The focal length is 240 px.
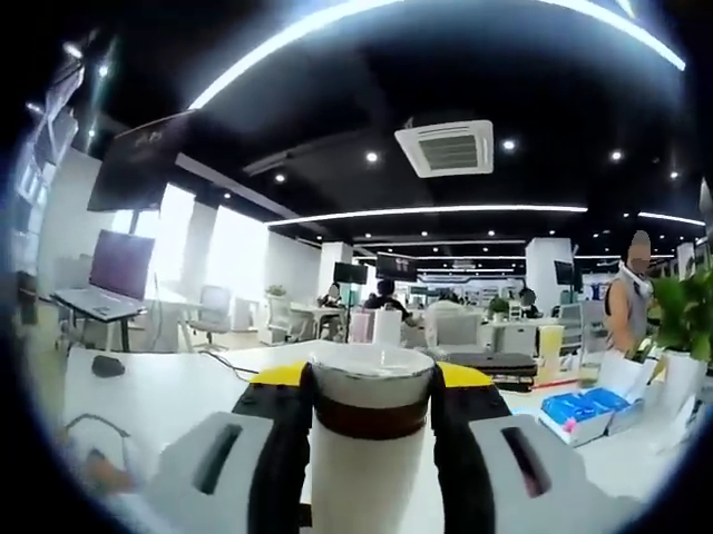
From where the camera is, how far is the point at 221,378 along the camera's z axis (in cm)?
44.8

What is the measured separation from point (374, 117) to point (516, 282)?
4.45m

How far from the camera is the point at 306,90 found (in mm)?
1916

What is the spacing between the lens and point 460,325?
183.3 centimetres

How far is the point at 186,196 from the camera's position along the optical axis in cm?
341.5

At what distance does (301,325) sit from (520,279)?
4.60 meters

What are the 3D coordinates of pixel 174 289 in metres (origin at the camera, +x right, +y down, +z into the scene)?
(-3.454, 0.533, 3.113)

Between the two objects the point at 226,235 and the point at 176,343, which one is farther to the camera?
the point at 226,235

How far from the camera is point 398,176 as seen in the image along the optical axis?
11.192 feet

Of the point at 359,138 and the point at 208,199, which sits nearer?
the point at 359,138

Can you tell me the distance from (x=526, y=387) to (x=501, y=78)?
2.37 meters

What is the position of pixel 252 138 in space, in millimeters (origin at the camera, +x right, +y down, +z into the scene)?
(-1604, -1681, 2656)

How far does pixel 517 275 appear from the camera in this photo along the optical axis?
14.995 feet

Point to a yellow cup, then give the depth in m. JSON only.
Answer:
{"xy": [549, 339], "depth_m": 0.516}

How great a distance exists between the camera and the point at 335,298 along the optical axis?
4.26m

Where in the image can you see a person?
(630, 300)

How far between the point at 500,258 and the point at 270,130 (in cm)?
512.9

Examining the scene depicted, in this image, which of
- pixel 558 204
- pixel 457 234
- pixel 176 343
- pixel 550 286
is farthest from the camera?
pixel 457 234

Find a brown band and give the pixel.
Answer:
(371, 417)

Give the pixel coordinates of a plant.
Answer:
[680,312]

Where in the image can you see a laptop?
[106,278]

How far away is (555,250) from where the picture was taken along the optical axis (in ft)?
12.99
